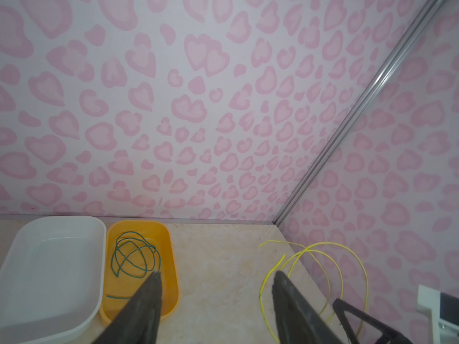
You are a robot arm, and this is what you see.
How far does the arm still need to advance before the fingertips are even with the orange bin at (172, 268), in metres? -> Roughly 0.276 metres.
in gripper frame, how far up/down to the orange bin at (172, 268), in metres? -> 0.336 metres down.
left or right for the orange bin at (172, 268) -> left
